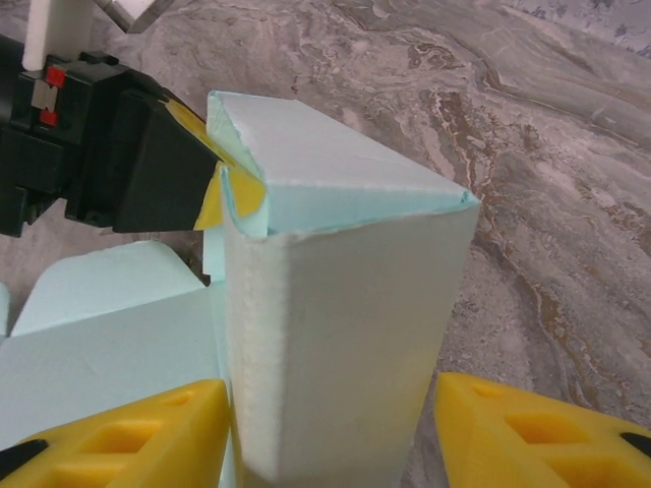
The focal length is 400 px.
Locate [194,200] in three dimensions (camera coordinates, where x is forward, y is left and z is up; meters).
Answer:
(0.180, 0.060, 0.020)

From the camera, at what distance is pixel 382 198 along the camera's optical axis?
0.215 feet

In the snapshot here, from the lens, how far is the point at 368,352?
0.072 m

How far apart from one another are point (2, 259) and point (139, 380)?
14.0cm

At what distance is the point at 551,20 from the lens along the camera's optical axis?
40.2 centimetres

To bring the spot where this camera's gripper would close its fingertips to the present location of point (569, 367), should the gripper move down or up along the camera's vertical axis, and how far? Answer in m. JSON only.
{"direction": "down", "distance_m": 0.029}

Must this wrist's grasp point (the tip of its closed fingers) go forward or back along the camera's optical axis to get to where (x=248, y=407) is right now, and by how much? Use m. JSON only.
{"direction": "back", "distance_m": 0.025}

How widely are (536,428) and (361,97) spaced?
30.7 centimetres

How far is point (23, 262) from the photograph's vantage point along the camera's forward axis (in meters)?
0.245

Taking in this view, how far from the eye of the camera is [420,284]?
0.071 metres

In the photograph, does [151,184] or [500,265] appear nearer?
[151,184]

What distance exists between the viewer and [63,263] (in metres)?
0.223

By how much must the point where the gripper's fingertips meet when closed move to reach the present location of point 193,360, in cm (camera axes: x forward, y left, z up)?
(10.1, 6.6, -2.2)

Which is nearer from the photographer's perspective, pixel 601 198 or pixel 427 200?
pixel 427 200

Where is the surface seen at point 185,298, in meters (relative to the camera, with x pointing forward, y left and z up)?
(0.214, 0.076, -0.029)

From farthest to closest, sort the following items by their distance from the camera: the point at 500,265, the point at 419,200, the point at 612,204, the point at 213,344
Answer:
the point at 612,204 > the point at 500,265 > the point at 213,344 > the point at 419,200

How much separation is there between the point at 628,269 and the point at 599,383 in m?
0.079

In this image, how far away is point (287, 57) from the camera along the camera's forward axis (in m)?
0.370

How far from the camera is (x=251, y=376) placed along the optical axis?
65 mm

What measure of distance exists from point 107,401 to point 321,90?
0.276m

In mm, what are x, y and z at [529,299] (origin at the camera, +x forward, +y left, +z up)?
(227, -117, -32)

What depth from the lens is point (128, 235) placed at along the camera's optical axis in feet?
0.838

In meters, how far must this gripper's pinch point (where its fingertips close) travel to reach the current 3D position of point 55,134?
0.131

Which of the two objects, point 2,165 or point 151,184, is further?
point 151,184

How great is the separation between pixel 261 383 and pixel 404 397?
33 millimetres

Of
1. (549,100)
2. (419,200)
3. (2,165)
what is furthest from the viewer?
(549,100)

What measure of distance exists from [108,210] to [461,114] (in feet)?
0.875
